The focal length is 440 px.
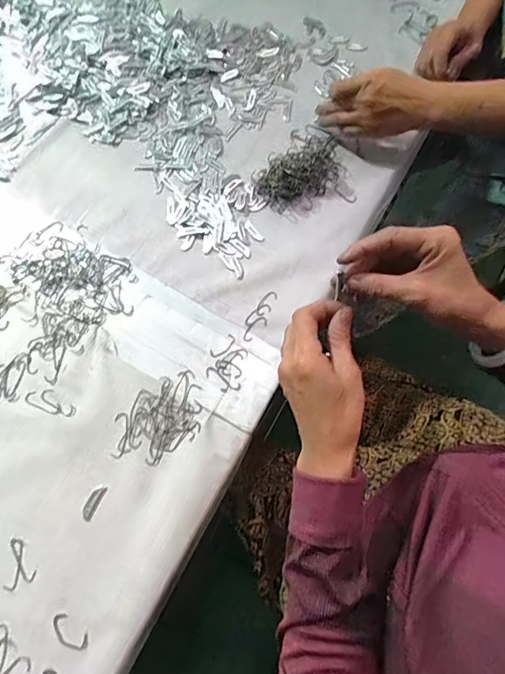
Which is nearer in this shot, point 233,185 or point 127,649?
point 127,649

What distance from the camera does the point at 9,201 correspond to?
597 millimetres

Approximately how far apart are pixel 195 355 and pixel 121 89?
1.380 ft

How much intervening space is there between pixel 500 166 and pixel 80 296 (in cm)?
72.7

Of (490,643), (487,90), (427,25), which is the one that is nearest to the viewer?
(490,643)

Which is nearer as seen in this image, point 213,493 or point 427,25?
point 213,493

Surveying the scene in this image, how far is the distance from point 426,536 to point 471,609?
0.254 ft

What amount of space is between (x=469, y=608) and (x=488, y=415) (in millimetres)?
394

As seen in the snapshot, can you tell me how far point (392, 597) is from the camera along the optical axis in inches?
13.25

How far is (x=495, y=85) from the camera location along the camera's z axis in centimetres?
52.1

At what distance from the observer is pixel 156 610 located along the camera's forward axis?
450mm

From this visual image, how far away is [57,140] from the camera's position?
2.059 ft

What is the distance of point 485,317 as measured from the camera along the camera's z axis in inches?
13.18

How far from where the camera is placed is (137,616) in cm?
44.5

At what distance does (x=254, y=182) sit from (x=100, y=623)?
53.1 cm

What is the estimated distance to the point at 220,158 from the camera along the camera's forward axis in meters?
0.611

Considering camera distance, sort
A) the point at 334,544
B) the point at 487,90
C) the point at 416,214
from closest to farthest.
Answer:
the point at 334,544, the point at 487,90, the point at 416,214

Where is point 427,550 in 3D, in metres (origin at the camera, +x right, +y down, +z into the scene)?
(0.128, 0.155, 0.320)

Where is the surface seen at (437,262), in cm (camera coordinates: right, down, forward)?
(13.9, -5.6, 32.2)

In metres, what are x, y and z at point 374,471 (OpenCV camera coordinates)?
(0.156, 0.170, 0.561)

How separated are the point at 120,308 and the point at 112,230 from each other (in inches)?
4.44

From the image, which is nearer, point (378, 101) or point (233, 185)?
point (378, 101)

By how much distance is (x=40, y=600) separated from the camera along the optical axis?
17.80 inches
